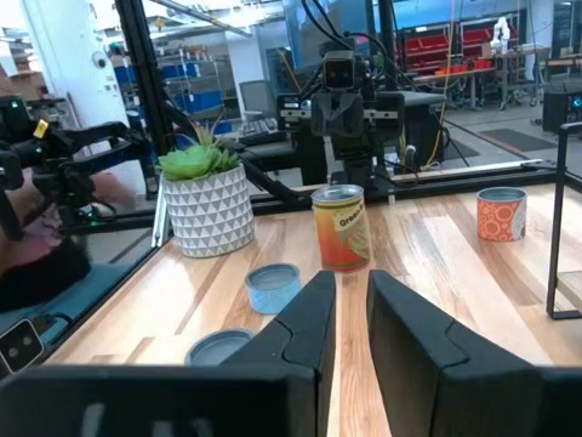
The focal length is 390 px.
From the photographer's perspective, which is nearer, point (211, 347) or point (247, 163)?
point (211, 347)

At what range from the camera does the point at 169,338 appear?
1.449ft

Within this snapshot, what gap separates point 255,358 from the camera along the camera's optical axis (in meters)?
0.061

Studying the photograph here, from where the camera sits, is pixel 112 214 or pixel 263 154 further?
pixel 263 154

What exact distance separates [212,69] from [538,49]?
341.0 centimetres

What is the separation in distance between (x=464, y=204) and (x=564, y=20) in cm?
443.1

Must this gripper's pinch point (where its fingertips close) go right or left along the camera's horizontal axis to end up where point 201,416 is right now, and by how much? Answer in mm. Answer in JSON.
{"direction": "left", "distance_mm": 25}

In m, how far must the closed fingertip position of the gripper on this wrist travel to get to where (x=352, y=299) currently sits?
0.350

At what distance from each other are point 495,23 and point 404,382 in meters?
4.963

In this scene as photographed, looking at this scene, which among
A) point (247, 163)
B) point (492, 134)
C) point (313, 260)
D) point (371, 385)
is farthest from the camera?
point (492, 134)

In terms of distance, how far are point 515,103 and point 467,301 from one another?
4656mm

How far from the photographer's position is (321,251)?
52.9 cm

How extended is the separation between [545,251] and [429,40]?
12.929ft

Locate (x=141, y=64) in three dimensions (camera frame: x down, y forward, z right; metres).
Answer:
(-0.288, 0.751, -0.280)

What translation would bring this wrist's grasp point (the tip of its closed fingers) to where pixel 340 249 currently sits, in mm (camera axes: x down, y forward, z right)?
(21, 399, 48)

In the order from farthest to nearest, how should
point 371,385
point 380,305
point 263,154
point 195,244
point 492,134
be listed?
point 492,134, point 263,154, point 195,244, point 371,385, point 380,305

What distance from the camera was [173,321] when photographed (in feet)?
1.568

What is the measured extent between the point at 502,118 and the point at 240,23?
10.085 ft

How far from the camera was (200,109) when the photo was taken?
4077mm

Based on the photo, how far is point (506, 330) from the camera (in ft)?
1.145

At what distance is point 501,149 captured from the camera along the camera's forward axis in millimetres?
3405

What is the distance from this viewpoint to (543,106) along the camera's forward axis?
391.7cm

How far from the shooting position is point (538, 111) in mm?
4167

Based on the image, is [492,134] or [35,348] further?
[492,134]

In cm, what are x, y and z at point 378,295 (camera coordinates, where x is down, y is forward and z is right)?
(1.7, 8.8, 2.0)

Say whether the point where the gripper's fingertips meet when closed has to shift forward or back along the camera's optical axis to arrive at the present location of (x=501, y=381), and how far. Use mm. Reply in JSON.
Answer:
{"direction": "back", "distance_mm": 66}

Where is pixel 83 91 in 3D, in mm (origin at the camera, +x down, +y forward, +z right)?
(-1079, 3427, -1764)
